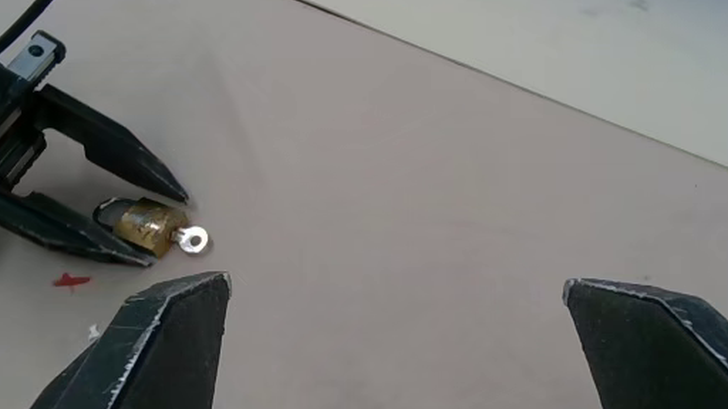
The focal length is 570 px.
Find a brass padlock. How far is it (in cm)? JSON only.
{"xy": [152, 226], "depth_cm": 22.8}
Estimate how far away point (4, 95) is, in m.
0.210
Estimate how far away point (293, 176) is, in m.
0.249
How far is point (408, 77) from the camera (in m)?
0.288
